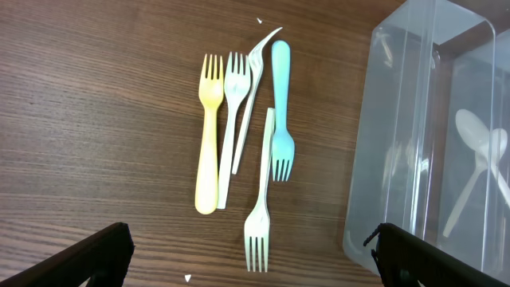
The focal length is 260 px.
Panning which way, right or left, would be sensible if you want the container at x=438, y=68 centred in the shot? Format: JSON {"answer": "right"}
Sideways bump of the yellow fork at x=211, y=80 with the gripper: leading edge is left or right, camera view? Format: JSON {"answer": "left"}
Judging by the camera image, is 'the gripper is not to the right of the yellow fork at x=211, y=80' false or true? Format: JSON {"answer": "false"}
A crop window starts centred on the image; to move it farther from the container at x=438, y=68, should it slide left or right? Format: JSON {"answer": "left"}
